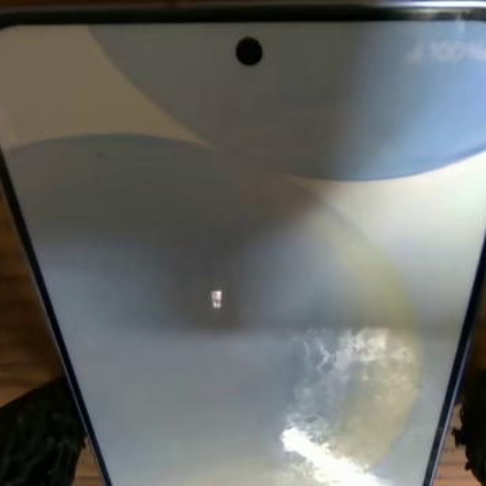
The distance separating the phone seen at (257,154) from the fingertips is 5.6 cm.
